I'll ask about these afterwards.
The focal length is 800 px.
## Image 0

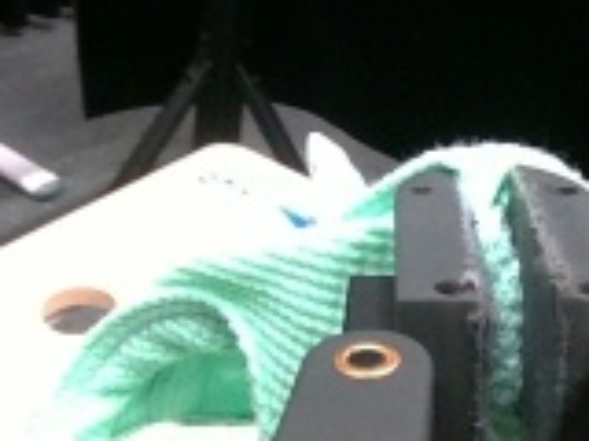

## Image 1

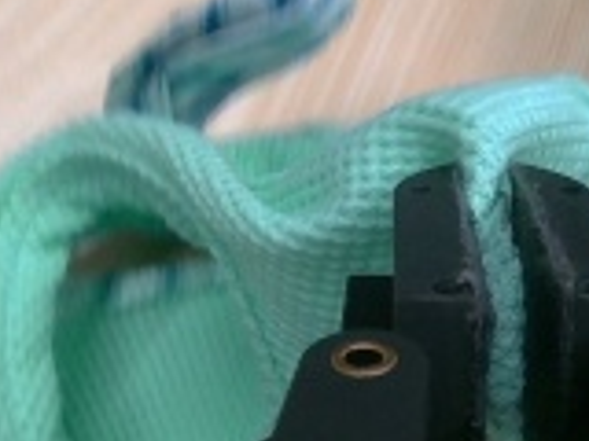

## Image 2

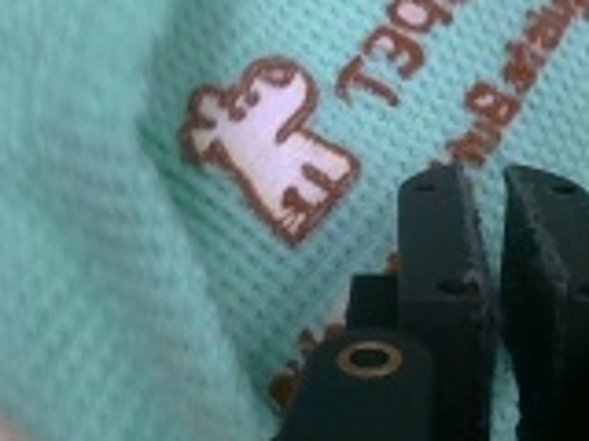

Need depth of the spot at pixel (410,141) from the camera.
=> about 0.3 ft
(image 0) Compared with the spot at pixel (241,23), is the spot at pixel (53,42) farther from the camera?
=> yes
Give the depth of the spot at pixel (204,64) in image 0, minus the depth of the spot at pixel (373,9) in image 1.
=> 4.9 ft
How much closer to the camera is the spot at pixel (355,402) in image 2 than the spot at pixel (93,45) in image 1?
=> 0.5 ft
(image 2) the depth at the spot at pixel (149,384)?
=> about 0.3 ft
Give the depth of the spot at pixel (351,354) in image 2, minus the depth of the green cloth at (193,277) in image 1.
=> -0.4 ft
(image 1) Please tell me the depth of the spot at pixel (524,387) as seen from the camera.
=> about 0.3 ft
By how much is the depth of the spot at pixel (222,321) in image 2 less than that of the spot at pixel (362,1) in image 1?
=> 0.5 ft
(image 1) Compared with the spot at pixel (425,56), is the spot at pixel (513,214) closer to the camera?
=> yes
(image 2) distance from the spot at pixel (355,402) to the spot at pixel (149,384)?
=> about 0.1 ft
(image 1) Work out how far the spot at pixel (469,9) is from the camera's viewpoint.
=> about 0.9 ft
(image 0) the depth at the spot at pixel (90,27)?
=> about 5.5 ft
